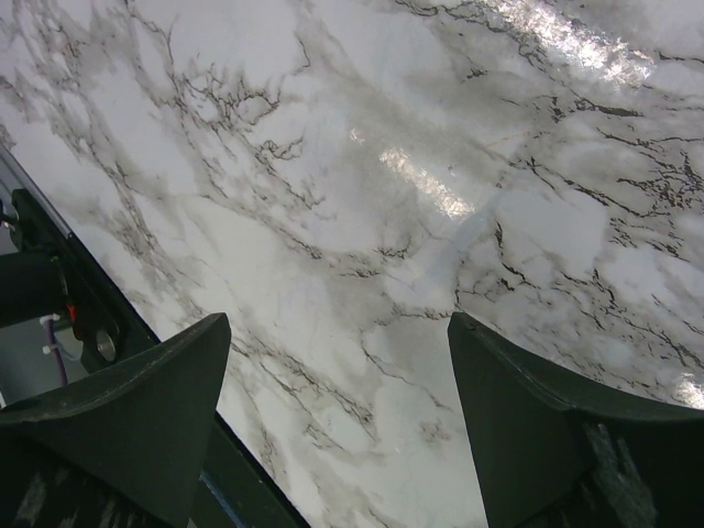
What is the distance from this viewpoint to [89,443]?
0.071m

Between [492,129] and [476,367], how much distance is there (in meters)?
0.099

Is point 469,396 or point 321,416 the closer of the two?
point 469,396

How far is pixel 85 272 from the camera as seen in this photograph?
388mm

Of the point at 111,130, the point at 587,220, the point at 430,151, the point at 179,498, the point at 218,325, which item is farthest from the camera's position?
the point at 111,130

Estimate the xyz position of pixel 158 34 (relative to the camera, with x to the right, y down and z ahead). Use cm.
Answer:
(-12.0, -14.2, 26.2)

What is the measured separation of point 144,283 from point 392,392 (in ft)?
0.737

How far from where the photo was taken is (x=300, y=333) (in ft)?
0.840

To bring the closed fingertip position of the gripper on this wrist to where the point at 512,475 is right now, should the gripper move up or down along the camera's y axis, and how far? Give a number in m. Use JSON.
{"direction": "down", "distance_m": 0.025}

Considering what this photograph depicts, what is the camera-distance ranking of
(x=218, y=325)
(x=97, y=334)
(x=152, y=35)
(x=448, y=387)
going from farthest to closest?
(x=97, y=334) > (x=152, y=35) > (x=448, y=387) > (x=218, y=325)

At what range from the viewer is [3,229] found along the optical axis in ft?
1.522

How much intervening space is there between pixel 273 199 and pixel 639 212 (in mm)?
173

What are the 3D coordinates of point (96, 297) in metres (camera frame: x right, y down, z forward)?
(-0.229, 0.028, 0.379)

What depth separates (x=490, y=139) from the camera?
0.557 ft

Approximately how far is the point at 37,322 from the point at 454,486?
1.609ft

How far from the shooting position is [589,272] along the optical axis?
0.530 ft

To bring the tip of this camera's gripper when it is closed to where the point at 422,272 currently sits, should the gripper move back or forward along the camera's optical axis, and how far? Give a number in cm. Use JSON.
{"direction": "forward", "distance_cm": 5.2}

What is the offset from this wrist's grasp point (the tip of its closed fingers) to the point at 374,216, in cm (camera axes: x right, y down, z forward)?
(1.5, -4.4, 5.9)

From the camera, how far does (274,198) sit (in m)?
0.241

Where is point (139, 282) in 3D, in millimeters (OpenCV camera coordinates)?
(-174, 13, 346)

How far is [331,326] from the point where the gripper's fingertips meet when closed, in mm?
93

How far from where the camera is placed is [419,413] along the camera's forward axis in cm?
22.1

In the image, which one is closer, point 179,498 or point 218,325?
point 179,498

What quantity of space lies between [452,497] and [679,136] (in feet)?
0.626

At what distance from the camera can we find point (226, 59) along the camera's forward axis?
237 millimetres

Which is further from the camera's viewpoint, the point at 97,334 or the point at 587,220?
the point at 97,334

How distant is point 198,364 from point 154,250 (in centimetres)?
23.4
